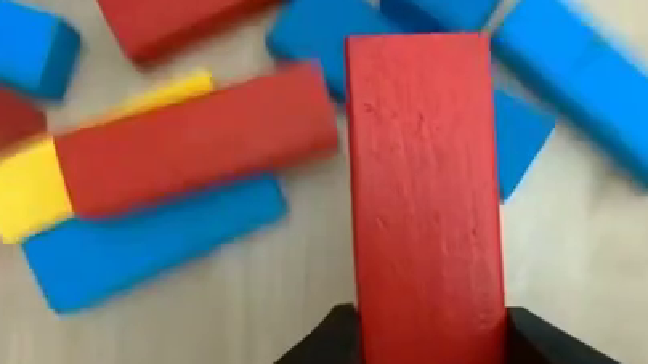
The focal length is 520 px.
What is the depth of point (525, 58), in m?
0.163
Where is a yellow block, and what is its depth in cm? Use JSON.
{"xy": [20, 178], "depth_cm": 14.8}
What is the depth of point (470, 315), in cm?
9.4
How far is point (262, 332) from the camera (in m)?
0.165
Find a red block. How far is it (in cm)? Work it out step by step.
Location: (422, 119)
Edges: (357, 267), (501, 259)
Apparent size = √((501 - 357)² + (267 - 259)²) = 144 px
Real size ≈ 2.6 cm
Depth = focal length · real size / apparent size = 520 · 2.6 / 144 = 9.4 cm
